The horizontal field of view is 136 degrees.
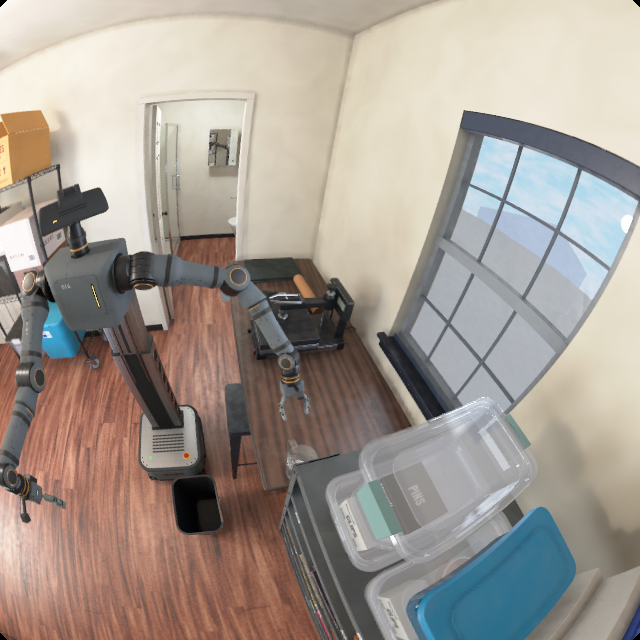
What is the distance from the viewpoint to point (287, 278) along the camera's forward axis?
79.27 inches

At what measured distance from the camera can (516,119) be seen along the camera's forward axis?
533 millimetres

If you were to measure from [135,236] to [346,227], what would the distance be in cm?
165.7

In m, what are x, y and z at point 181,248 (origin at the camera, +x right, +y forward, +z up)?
(-2.162, 3.730, 1.116)

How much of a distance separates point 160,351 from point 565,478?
2797 mm

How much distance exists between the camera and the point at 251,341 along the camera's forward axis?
1478mm

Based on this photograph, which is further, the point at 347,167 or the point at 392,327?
the point at 347,167

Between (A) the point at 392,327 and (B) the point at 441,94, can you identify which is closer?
(B) the point at 441,94

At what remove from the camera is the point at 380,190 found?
1.345 meters

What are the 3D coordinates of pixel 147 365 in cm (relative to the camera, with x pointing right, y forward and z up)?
(-80.0, 106.2, -21.1)

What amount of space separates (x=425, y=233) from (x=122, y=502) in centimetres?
232.6

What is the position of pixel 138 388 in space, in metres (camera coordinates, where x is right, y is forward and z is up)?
(-0.927, 1.130, -0.350)

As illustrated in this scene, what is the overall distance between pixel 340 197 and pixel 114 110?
1823 mm

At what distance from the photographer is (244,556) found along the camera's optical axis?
1.090m

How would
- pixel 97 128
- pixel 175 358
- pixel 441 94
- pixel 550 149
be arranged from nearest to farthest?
pixel 550 149
pixel 441 94
pixel 97 128
pixel 175 358

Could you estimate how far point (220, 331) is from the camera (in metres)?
2.509

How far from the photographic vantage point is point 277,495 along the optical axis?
144.7 cm

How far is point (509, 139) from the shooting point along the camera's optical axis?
1.939 ft

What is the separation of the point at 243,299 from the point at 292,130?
5.111 ft

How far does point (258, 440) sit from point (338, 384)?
50.1 centimetres

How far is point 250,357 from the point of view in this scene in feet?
4.548

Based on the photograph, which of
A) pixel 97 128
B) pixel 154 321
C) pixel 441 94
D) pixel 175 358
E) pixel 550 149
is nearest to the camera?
pixel 550 149
